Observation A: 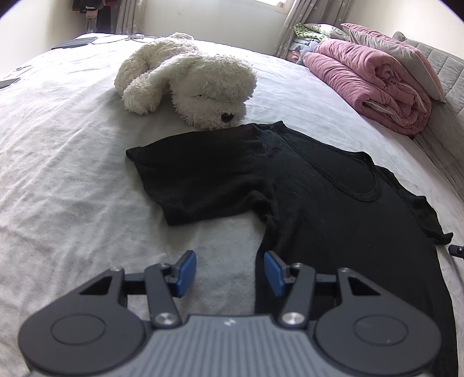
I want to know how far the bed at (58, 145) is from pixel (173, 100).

180 mm

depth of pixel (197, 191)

208 mm

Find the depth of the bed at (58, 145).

211 mm

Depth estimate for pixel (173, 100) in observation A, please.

289 mm

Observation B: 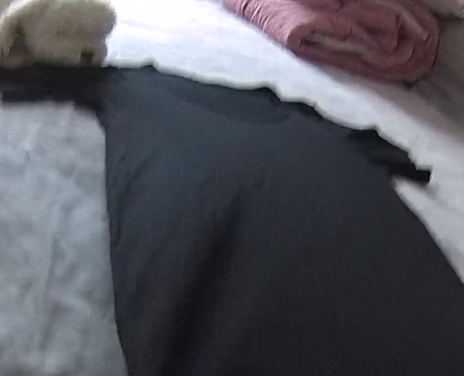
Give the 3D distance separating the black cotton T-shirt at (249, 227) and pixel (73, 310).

161 mm

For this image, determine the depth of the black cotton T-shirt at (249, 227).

359 mm

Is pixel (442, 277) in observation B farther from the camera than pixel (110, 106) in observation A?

Yep

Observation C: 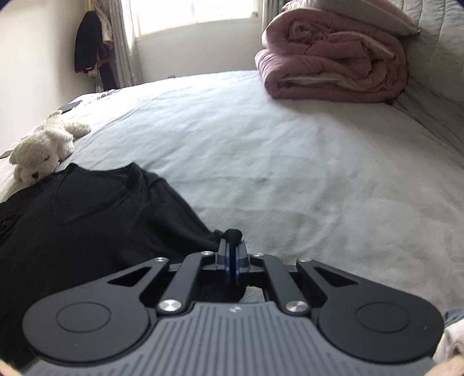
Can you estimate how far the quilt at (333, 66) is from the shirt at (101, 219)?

690 mm

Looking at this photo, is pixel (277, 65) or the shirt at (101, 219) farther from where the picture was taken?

Pixel (277, 65)

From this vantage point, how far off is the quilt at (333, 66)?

523 mm

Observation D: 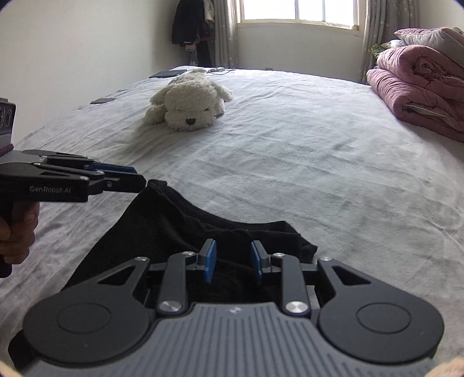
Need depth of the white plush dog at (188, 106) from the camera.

436 mm

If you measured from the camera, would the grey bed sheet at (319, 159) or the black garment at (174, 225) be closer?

The black garment

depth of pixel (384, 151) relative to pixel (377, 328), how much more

325 mm

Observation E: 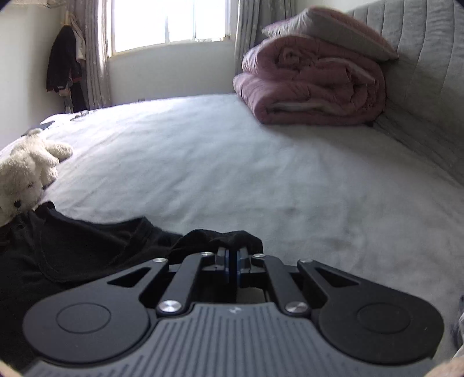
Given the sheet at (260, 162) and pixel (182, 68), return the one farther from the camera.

Pixel (182, 68)

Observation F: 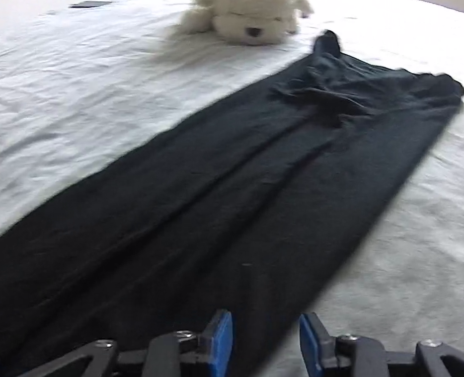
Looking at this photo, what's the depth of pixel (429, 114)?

333 mm

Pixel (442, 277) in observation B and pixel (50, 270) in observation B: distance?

335 mm

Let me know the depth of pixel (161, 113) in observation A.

303 mm

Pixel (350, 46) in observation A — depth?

687 mm

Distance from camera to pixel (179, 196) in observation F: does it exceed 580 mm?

Nope

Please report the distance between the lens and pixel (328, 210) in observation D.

250 mm

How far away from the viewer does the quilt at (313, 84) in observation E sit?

599 mm

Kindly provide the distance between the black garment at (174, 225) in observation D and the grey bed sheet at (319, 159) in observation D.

265 mm

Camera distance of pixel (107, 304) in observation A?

62 mm

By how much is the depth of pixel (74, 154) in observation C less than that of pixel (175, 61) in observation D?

1708 mm

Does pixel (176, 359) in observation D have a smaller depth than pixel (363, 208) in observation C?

Yep

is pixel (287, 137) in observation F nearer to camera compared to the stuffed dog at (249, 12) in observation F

Yep

